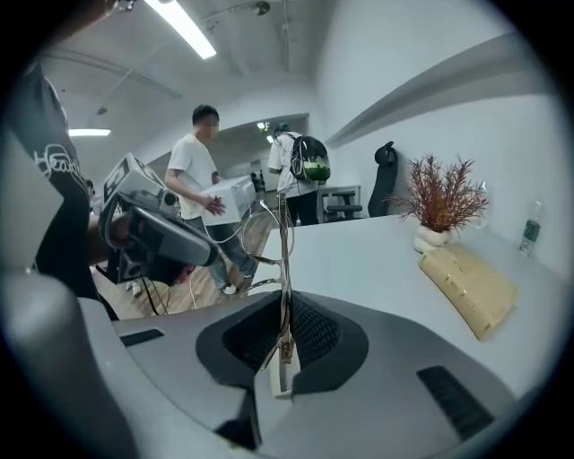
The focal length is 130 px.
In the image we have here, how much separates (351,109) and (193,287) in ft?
8.461

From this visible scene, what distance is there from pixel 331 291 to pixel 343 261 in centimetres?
11.0

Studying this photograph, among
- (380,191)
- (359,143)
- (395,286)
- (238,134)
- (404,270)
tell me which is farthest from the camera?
(238,134)

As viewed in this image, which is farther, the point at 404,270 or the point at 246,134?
the point at 246,134

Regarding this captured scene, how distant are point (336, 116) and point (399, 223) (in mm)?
1687

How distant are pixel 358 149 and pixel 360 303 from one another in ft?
5.521

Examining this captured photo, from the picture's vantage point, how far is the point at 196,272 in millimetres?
1540

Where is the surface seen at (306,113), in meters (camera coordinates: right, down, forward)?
(0.336, -2.094, 2.062)

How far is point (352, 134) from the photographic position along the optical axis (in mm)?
1384

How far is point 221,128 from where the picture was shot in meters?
2.120

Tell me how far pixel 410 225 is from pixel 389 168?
2.111 feet

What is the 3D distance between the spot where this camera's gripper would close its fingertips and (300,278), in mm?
217

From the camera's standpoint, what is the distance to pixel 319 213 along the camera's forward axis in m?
1.715

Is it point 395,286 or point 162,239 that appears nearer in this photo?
point 162,239

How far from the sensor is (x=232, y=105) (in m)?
1.948

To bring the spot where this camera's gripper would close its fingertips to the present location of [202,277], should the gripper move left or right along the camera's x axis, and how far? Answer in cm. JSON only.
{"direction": "left", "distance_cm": 105.8}

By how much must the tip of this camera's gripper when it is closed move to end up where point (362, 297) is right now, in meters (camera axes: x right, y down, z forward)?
(0.154, 0.086, 0.123)

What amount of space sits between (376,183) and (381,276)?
108.9cm

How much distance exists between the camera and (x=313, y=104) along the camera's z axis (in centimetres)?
197.8

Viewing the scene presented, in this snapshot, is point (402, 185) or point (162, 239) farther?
point (402, 185)

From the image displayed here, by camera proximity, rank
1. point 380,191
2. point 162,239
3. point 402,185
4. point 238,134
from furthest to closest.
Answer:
point 238,134
point 380,191
point 402,185
point 162,239

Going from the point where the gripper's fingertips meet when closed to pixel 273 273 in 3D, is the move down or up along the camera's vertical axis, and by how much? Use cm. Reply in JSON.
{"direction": "down", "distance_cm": 6.9}

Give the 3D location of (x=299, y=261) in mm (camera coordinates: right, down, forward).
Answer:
(31, 97, 371)

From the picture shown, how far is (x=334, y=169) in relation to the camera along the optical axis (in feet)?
7.357

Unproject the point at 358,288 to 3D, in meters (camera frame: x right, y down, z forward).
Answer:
(0.148, 0.130, 0.253)

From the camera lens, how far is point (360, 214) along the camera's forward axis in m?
1.530

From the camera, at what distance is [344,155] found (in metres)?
1.734
